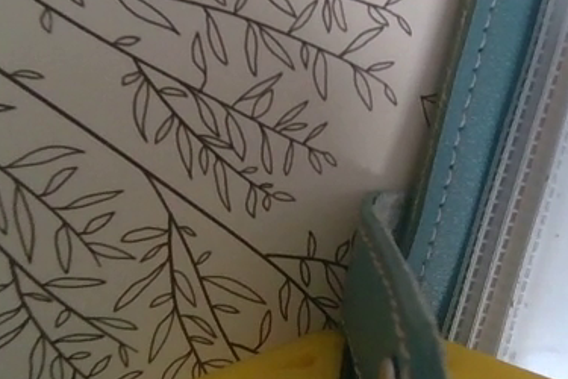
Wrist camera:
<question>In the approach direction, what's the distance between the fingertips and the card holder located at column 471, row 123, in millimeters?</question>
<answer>11 mm.</answer>
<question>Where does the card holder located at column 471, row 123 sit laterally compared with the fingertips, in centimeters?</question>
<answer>1.5 cm to the right.</answer>
